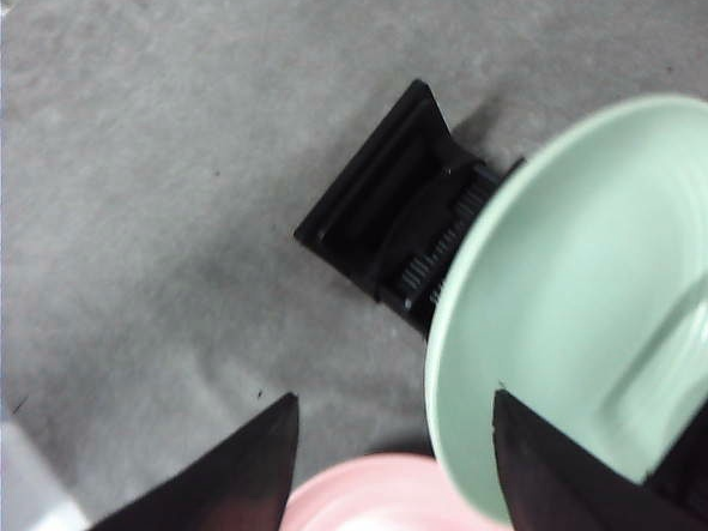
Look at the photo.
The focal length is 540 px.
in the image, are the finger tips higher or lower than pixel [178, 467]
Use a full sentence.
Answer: In the image, the finger tips appear higher than pixel [178, 467].
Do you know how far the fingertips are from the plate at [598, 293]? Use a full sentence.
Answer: The plate at [598, 293] lies roughly 6.6 inches from the fingertips.
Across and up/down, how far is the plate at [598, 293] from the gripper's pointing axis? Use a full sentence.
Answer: To line the gripper up with the plate at [598, 293] in its own frame, it should move 3.8 inches to the right and 1.0 inches down.
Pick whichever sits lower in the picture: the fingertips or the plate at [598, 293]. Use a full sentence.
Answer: The fingertips are lower in the picture.
